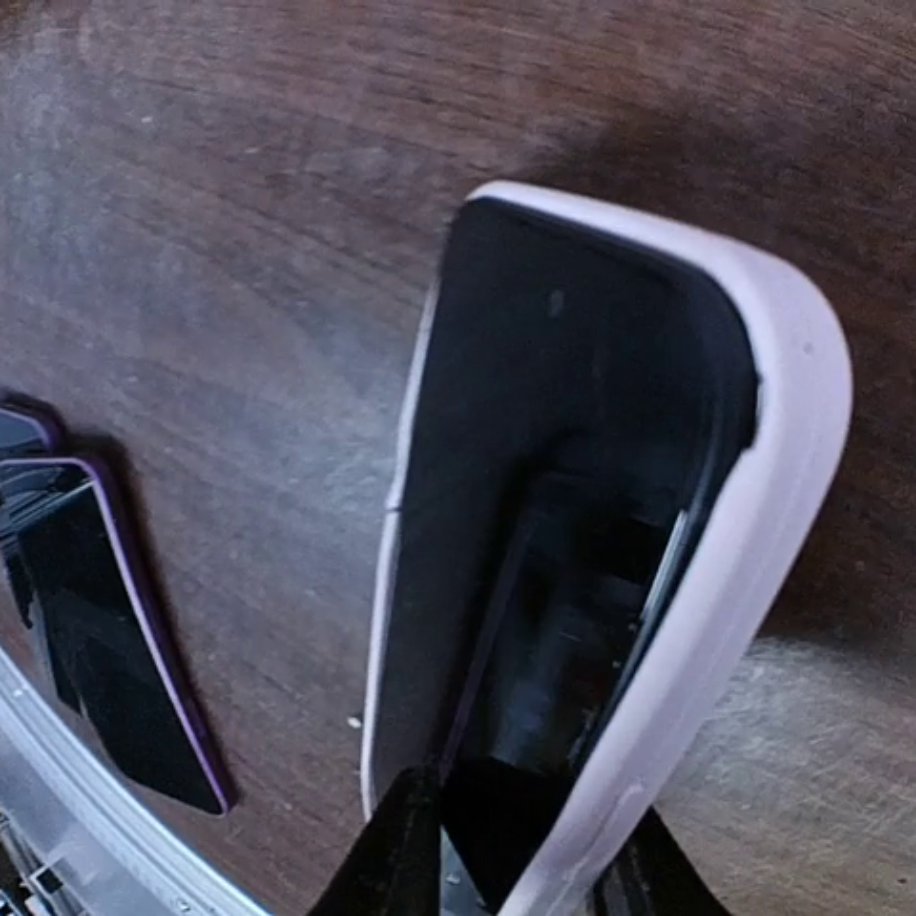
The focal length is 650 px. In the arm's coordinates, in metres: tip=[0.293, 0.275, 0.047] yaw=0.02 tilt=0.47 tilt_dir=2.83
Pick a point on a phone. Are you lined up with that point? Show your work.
Phone: pixel (109, 640)
Going straight down, the gripper lands at: (518, 800)
Offset right in the image ≈ -0.168 m
Offset up in the image ≈ -0.033 m (as if seen from straight overhead; perspective puts the point's pixel above the landing spot)
Image right, in the arm's axes = (cos(yaw), sin(yaw)) = (cos(0.02), sin(0.02)) = (1.000, 0.020)
Image up, in the arm's axes = (-sin(yaw), cos(yaw)) = (-0.020, 1.000)
Move = offset right × image right + offset up × image up = -0.168 × (1.000, 0.020) + (-0.033) × (-0.020, 1.000) = (-0.167, -0.036) m
New position = tip + move = (0.293, 0.275) + (-0.167, -0.036) = (0.126, 0.239) m
Distance to move = √((-0.167)² + (-0.036)²) = 0.171 m
Lined up (within 0.02 m)? 0.171 ≥ 0.02, so no
